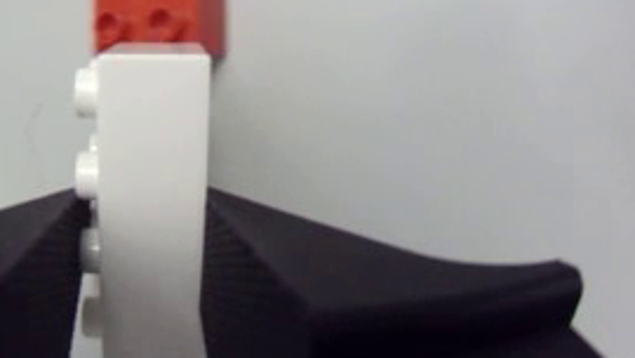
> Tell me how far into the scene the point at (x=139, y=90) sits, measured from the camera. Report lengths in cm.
9.1cm
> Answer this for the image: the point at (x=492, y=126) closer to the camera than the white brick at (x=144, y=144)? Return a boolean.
false
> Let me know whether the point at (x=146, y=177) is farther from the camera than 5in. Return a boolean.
false
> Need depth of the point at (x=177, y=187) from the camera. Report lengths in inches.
4.0in
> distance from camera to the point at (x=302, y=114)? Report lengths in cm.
13.9cm
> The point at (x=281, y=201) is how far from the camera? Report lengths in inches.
5.7in
